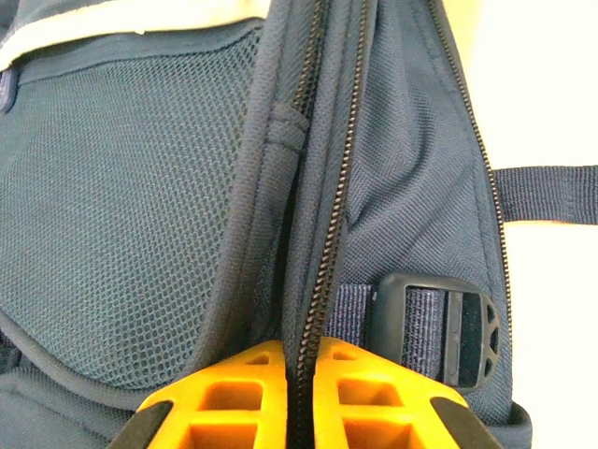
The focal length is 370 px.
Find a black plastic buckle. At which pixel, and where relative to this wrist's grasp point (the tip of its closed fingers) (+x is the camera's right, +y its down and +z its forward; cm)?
(439,327), offset (3.8, -0.6, 0.9)

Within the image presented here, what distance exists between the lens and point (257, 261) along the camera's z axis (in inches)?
3.28

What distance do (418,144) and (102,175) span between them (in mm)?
100

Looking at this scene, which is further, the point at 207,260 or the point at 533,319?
the point at 533,319

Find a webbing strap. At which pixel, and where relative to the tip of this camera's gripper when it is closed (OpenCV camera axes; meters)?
(350, 313), offset (0.013, -0.010, 0.009)

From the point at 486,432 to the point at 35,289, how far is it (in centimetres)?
12.3

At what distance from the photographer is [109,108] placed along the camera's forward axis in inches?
4.75

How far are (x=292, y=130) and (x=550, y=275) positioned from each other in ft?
0.391

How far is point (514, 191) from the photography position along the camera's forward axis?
0.474 ft

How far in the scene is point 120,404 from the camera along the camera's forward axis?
0.284 feet

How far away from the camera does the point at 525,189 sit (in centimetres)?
14.3

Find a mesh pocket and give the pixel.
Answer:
[121,234]

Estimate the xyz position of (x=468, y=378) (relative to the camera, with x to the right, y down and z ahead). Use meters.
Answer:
(0.049, 0.044, 0.104)

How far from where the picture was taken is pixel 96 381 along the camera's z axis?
93mm

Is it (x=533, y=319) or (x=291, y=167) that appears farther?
(x=533, y=319)

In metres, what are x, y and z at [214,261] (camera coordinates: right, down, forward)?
(-0.020, 0.009, 0.088)

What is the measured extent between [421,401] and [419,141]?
8.3cm

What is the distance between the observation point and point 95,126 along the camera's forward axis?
12.2 cm

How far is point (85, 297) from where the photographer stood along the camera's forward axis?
0.331 feet
